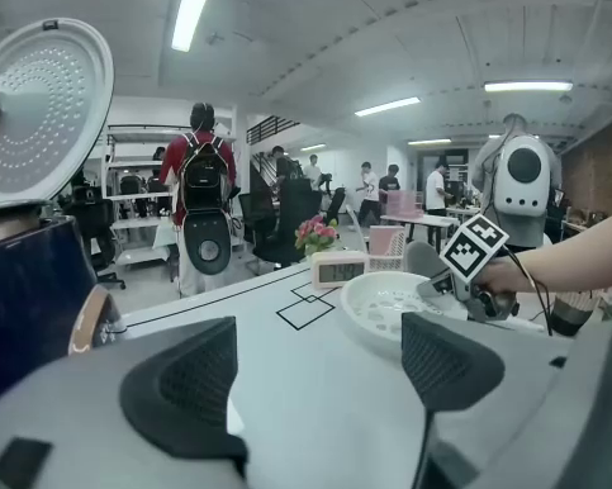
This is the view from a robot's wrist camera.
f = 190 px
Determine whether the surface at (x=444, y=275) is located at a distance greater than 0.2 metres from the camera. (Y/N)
Y
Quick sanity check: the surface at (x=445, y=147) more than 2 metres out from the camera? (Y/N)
Y
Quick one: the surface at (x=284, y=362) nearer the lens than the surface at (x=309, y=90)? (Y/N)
Y
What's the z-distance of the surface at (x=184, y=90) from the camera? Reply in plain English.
The z-distance from the camera to the surface at (x=184, y=90) is 2.24 metres.
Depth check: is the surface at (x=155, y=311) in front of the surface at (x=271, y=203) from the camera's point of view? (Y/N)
Y
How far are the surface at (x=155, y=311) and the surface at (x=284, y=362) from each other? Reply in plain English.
The segment joining the surface at (x=155, y=311) and the surface at (x=284, y=362) has a length of 0.28 metres.
